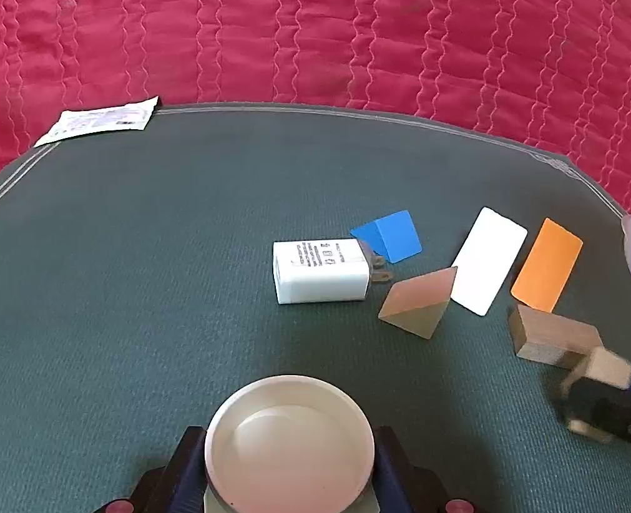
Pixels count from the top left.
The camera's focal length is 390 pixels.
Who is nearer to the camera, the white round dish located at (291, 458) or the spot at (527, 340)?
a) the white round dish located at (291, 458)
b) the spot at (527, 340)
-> a)
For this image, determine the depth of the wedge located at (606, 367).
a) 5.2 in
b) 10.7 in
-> a)
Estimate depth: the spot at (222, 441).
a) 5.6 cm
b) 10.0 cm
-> b)
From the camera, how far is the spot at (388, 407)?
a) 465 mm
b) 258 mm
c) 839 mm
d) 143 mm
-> d)
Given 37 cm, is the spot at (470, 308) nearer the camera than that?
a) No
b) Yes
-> b)
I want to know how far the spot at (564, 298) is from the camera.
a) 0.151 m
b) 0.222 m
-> b)
